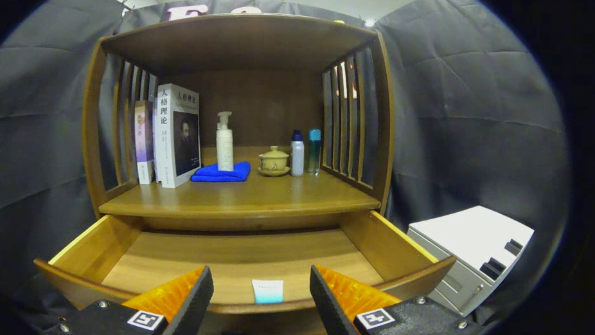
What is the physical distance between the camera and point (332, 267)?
0.328m

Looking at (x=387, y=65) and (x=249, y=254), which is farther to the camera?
(x=249, y=254)

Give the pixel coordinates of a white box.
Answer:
(469, 249)

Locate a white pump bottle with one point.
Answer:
(225,141)

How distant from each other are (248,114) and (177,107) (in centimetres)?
24.5

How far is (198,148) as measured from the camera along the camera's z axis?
54.1cm

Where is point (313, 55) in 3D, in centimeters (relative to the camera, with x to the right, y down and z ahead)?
(5.5, -33.3, 47.6)

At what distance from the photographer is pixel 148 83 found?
0.437m

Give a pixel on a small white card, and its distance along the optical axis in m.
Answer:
(268,291), 0.253 m

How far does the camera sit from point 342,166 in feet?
1.804

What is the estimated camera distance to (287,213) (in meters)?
0.321

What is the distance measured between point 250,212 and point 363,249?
0.773 ft

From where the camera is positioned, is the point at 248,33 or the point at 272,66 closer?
the point at 248,33

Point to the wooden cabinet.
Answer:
[241, 44]

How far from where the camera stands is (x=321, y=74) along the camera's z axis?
63.0cm

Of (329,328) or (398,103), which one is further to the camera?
(398,103)

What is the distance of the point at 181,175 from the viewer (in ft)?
1.437

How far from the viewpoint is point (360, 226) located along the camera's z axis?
1.279 feet

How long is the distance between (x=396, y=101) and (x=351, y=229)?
1033mm

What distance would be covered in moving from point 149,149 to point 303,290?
0.484 m

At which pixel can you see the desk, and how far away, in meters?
(241,200), 0.351 meters

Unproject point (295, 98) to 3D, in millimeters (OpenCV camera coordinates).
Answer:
(2, -254, 647)

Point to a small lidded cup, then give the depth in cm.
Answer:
(274, 161), 53.4 cm
